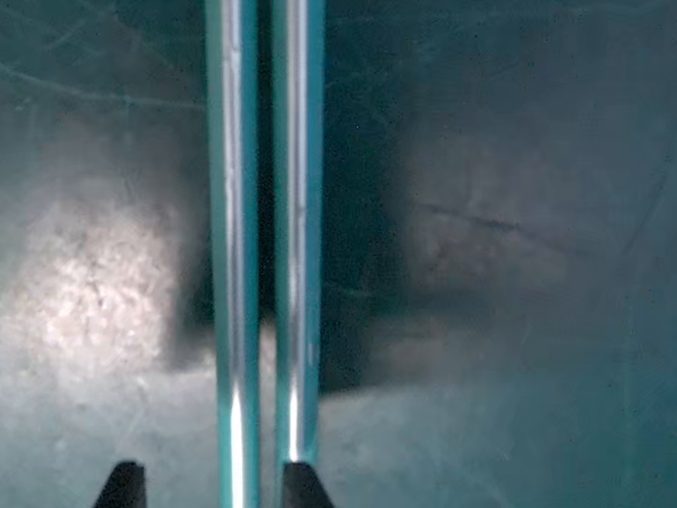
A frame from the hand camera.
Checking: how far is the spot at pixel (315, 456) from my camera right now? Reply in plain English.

0.116m or so.

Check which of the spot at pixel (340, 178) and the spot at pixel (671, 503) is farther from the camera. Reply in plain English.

The spot at pixel (671, 503) sits farther back.

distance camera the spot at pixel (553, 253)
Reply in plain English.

Close to 0.106m.

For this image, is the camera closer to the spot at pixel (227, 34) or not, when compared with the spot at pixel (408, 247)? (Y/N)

Y

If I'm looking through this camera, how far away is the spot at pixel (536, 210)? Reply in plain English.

0.103m, roughly.

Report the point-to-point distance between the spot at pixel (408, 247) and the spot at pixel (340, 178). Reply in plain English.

The distance is about 0.016m.

